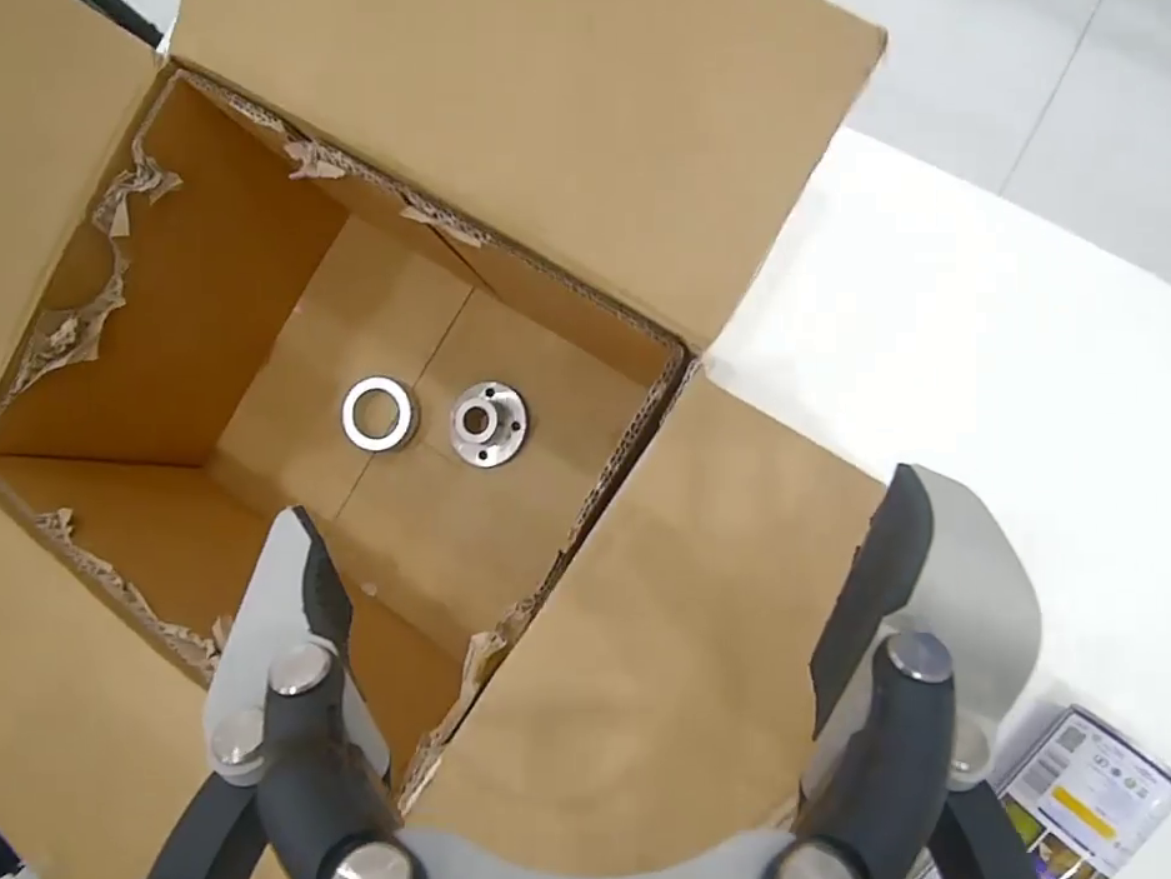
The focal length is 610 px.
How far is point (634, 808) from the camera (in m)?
0.21
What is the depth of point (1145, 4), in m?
0.94
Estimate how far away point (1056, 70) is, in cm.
94.7
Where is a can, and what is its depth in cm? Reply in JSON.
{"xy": [1065, 807], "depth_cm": 29.4}
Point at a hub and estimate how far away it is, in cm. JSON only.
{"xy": [488, 426], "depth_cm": 40.3}
